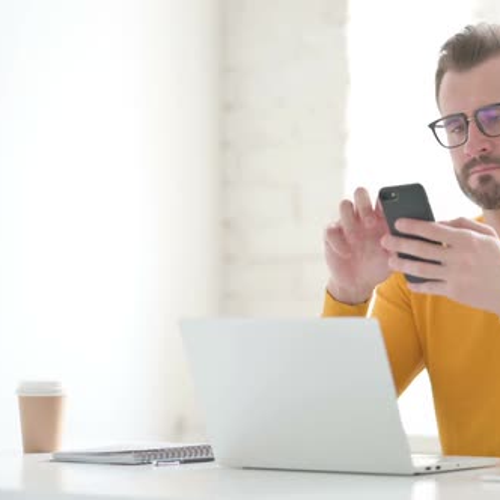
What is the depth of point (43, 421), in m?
3.081
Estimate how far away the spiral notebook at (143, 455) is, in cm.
278.6
